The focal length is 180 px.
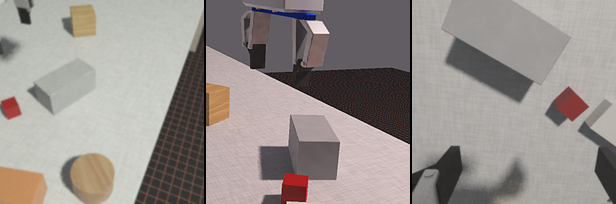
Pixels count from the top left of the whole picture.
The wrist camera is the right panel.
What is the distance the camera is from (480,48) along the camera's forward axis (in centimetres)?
17.1

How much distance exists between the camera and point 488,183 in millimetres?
291

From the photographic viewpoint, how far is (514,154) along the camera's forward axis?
27.1 centimetres

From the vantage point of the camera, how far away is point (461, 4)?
16.0 centimetres

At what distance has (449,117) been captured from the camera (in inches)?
10.10

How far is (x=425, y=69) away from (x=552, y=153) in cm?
21.2

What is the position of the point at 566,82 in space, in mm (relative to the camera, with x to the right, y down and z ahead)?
(68, -26, 231)

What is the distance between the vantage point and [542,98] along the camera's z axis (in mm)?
240

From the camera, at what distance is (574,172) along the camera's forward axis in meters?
0.276

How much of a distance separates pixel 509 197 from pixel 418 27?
0.282m

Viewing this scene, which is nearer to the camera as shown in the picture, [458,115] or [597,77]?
[597,77]

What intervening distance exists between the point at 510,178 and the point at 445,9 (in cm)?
25.1

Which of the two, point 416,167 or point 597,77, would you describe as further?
point 416,167

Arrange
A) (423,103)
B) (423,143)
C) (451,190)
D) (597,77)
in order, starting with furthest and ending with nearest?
(423,143)
(423,103)
(597,77)
(451,190)

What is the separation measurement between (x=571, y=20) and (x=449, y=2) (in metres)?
0.142

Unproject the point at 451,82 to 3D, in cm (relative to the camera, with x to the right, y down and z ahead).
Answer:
(-8.3, -2.6, 24.0)

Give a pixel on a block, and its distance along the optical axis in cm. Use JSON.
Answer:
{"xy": [504, 30], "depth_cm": 16.5}

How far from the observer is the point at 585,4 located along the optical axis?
20.1 centimetres
